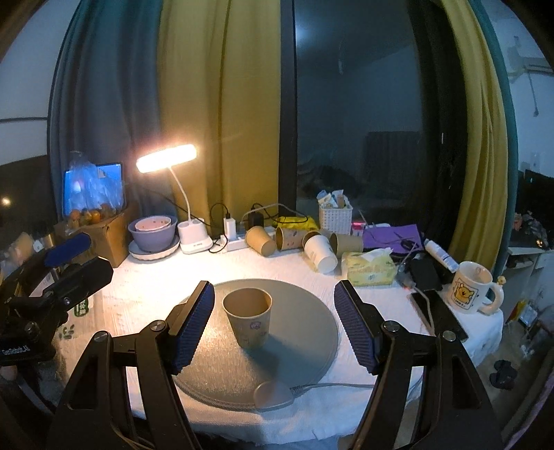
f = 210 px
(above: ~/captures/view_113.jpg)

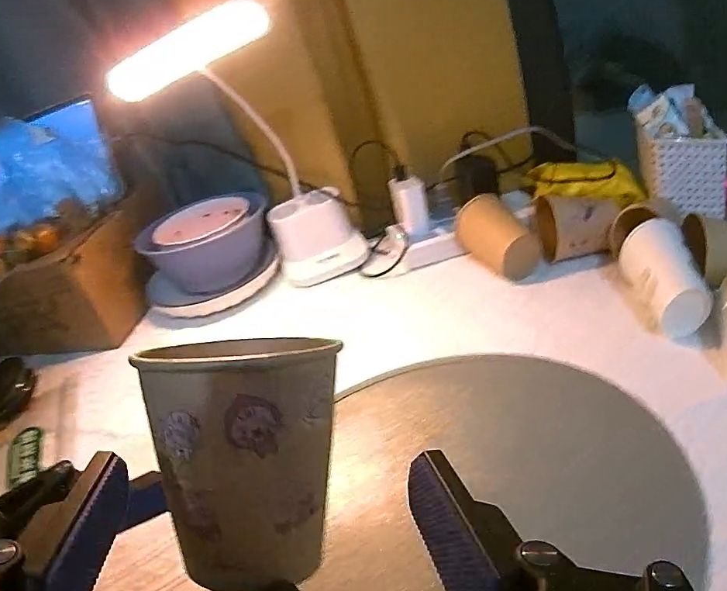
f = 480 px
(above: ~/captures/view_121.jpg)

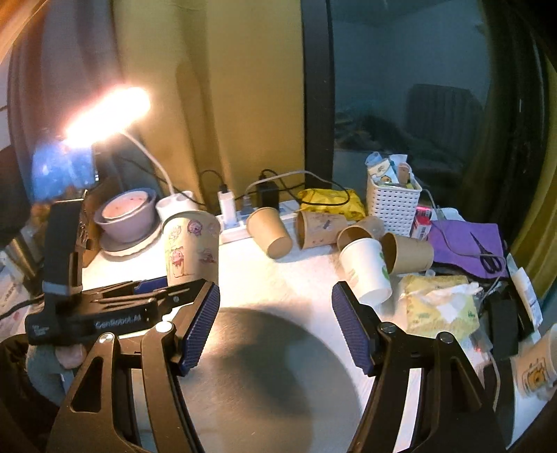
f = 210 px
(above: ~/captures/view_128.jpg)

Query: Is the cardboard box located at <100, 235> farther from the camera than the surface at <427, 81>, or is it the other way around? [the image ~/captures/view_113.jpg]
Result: The farther one is the surface at <427, 81>.
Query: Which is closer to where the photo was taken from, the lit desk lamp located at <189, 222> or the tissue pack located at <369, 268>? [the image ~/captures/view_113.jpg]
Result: The tissue pack is nearer.
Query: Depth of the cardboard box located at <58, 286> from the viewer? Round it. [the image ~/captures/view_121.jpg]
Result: The camera is 46cm from the cardboard box located at <58, 286>.
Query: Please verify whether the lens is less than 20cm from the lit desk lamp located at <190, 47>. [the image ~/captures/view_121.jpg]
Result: No
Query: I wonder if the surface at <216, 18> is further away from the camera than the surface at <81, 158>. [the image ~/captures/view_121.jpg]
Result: No
